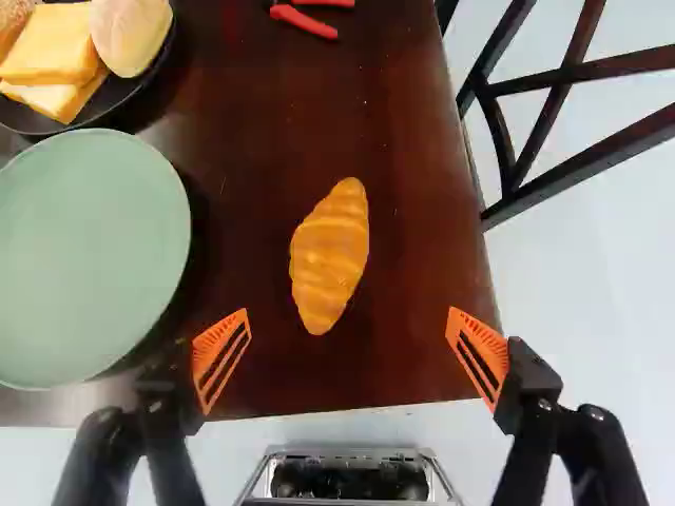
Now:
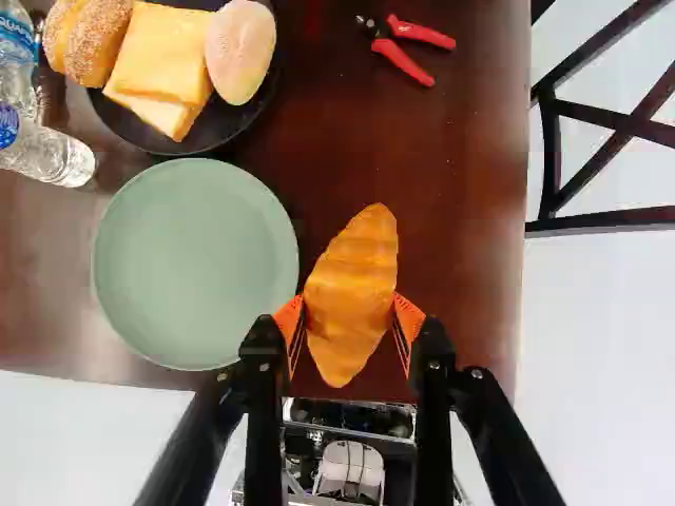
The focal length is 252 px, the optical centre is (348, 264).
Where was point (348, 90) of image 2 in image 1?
[251, 54]
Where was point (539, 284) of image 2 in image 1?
[532, 288]
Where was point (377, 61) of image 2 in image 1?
[279, 27]
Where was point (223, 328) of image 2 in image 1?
[93, 329]
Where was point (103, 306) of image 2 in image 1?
out of view
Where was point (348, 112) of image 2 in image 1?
[252, 72]
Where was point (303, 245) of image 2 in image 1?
[204, 212]
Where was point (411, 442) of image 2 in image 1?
[424, 504]
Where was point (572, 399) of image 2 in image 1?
hidden
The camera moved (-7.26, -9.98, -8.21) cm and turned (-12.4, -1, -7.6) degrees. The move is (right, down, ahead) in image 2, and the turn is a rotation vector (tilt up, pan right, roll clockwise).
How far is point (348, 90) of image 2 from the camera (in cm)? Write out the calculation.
Same point in image 1: (251, 54)
Lens distortion: small
Corrected for the turn = (251, 54) rotated by (12.4, 1, 7.6) degrees = (272, -74)
Disparity in y = -74 - 90 = -164 px
Pixels from centre = -74 - 264 = -338 px
Depth = (focal length · move down - pixels from centre · move ahead) / disparity = (252 · (-9.98) - (-338) · (-8.21)) / (-164) = (-2514.96 - 2774.98) / (-164) = -5289.94 / (-164) = 32.3 cm
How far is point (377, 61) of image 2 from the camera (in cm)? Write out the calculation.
Same point in image 1: (279, 27)
Lens distortion: too large to triangulate
Estimated depth ≈ 31.2 cm
